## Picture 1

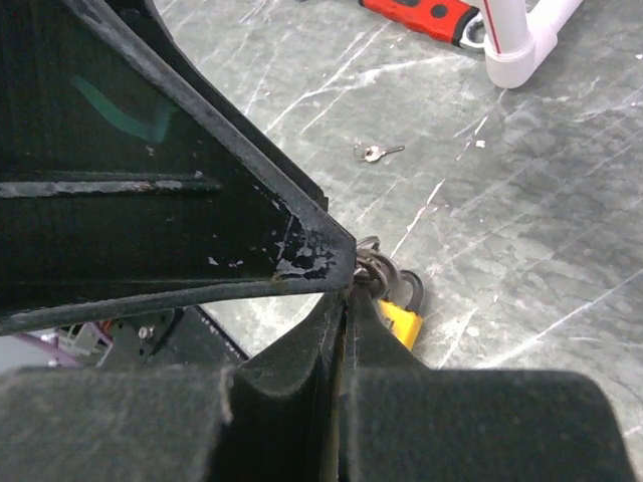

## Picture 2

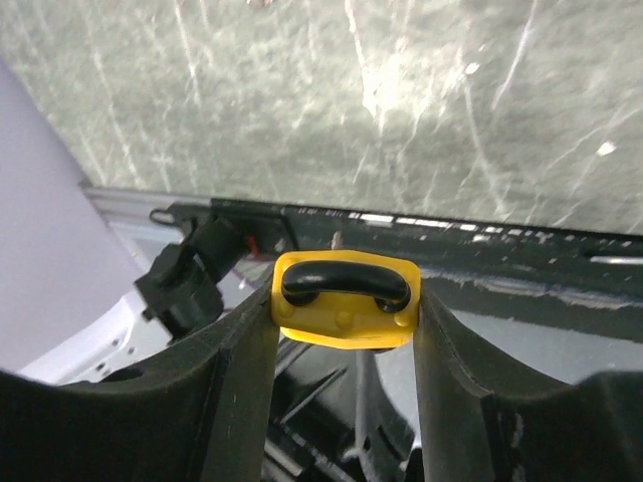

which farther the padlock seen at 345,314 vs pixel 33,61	Pixel 33,61.
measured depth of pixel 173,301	46.1 cm.
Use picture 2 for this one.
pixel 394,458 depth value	24.1 cm.
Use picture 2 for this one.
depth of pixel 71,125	61.0 cm.
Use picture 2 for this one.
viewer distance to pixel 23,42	53.8 cm.
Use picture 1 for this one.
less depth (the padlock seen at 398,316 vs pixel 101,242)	Pixel 101,242.
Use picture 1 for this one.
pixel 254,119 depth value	43.7 cm.
